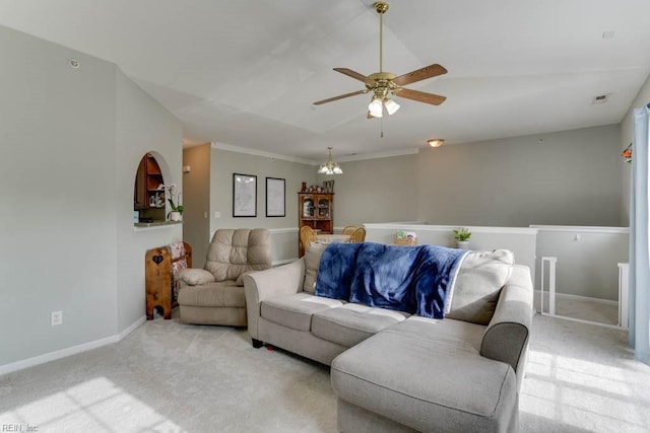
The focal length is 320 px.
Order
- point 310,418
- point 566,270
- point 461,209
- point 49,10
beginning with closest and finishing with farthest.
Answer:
point 310,418, point 49,10, point 566,270, point 461,209

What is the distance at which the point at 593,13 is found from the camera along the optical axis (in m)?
2.25

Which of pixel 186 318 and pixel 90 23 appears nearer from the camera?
pixel 90 23

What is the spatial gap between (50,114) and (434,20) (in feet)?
10.5

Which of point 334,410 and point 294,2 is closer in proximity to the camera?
point 334,410

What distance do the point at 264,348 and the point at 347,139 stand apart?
4.12 m

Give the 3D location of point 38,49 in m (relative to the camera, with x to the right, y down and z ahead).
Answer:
(-2.31, -1.35, 2.60)

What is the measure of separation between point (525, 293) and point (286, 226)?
5805mm

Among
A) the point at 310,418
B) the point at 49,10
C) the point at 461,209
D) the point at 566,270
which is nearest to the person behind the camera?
the point at 310,418

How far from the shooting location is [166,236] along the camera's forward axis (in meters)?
4.16

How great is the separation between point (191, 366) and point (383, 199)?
216 inches

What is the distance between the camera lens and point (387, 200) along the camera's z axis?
719 centimetres

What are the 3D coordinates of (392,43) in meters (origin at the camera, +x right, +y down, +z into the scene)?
(0.64, -1.64, 3.05)

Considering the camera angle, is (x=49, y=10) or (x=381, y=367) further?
(x=49, y=10)

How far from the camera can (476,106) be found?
4.20m

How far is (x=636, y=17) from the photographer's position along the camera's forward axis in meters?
2.26

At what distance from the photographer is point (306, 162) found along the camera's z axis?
312 inches

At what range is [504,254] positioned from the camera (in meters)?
2.64

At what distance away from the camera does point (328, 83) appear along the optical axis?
389 centimetres

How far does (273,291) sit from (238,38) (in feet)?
7.45

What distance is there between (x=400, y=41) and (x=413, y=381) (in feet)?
9.17

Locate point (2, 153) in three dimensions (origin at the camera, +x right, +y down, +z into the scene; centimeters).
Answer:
(-245, -48, 245)

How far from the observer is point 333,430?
5.92ft
